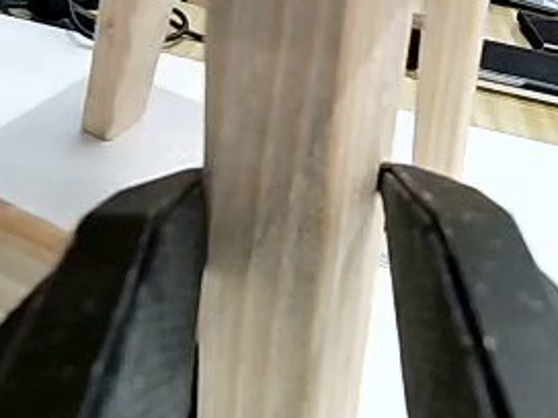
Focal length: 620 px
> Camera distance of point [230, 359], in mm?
109 mm
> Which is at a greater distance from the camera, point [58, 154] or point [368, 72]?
point [58, 154]
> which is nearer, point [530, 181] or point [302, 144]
point [302, 144]
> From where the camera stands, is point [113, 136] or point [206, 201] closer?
point [206, 201]
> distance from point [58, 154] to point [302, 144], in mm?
253 mm
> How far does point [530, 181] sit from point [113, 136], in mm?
253 mm
